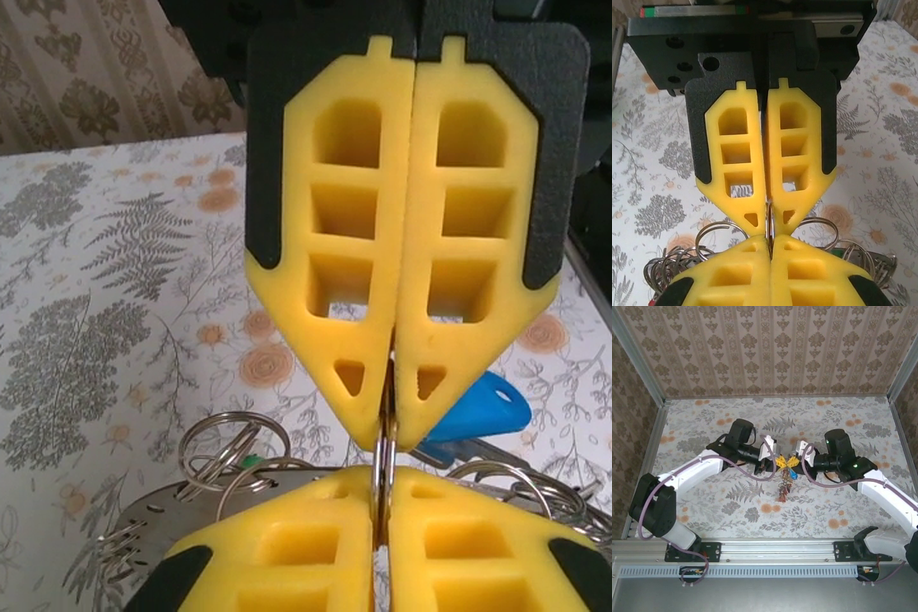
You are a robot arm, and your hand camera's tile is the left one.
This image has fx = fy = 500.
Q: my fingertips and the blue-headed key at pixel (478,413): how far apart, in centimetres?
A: 2.5
